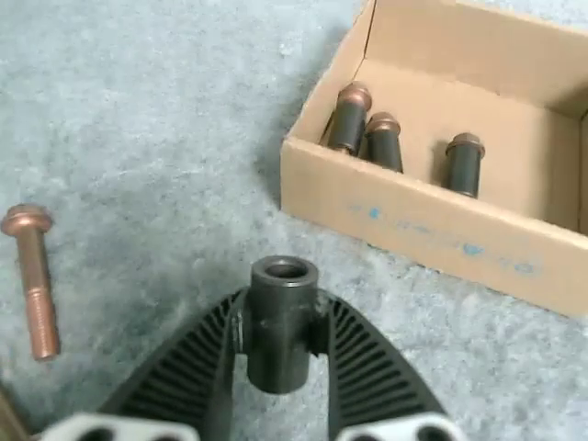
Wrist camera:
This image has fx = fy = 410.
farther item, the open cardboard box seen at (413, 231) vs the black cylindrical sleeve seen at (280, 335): the open cardboard box
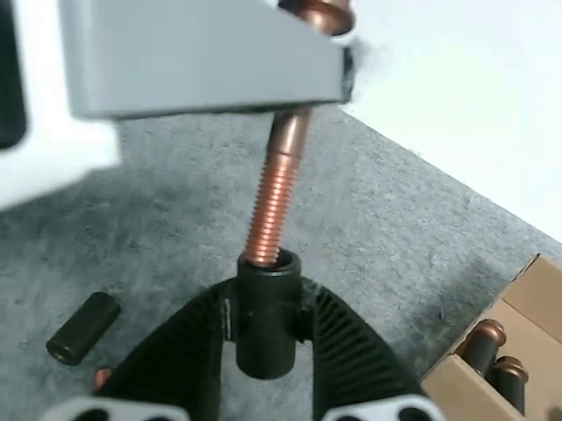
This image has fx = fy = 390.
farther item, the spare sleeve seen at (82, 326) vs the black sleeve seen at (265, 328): the spare sleeve
